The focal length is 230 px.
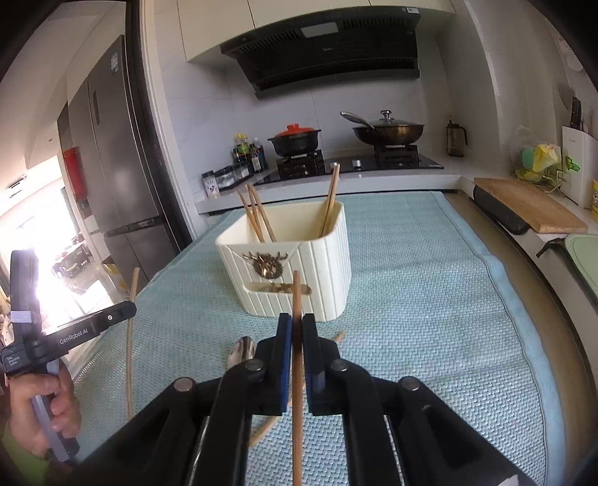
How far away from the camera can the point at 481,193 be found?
0.444m

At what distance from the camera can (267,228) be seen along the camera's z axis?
0.368 meters

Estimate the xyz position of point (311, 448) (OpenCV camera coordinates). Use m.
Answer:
(0.016, 0.180, 0.162)

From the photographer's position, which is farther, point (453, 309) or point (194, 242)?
point (194, 242)

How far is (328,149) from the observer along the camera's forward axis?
1.205m

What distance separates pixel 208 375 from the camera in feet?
0.850

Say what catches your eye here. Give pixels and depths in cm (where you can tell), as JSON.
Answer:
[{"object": "holder", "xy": [299, 262], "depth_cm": 25.8}, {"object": "spoon", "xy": [241, 351], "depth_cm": 26.1}, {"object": "wooden cutting board", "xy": [527, 204]}]

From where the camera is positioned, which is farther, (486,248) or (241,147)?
(241,147)

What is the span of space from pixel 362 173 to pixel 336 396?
798mm

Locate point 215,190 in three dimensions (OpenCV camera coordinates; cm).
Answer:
(-35.5, -29.8, 94.0)

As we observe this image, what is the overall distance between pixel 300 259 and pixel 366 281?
0.156m

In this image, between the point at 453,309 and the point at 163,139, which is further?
the point at 163,139

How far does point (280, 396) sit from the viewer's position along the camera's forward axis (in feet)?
0.204

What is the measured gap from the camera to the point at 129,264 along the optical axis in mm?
1278

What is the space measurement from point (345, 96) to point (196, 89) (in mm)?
787

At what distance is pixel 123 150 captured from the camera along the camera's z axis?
791 mm

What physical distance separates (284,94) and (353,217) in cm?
99.5

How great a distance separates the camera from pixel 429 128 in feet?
3.138
